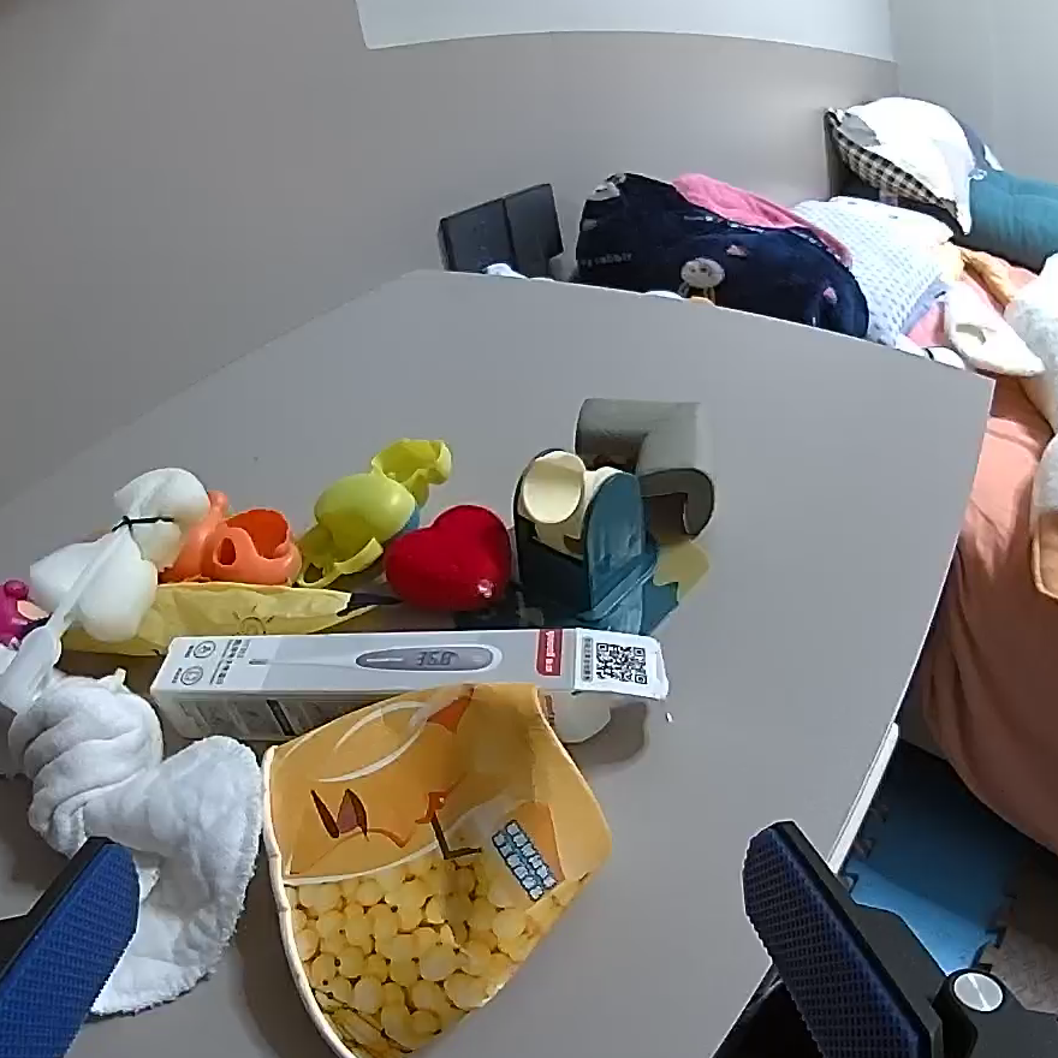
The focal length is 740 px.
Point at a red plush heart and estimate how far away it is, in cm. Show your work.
Pixel: (455, 563)
Endpoints: (384, 567), (511, 553)
Apparent size = √((511 − 384)² + (567 − 553)²) = 128 px
Physical size ≈ 4.7 cm
Depth = focal length × physical size / apparent size = 740 × 4.7 / 128 = 27.2 cm
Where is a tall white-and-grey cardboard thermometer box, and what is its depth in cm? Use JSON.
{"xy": [248, 687], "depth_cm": 23.0}
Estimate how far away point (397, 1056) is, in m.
0.153
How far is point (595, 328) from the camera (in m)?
0.455
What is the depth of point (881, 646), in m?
0.227
